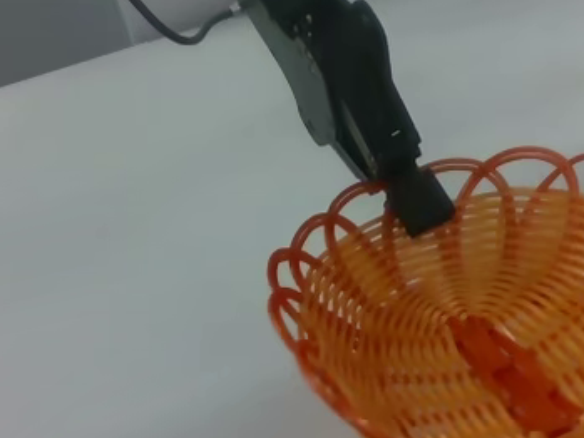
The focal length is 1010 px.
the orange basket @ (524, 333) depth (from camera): 34.8 cm.
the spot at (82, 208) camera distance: 55.8 cm.
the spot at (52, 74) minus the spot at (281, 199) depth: 29.0 cm.
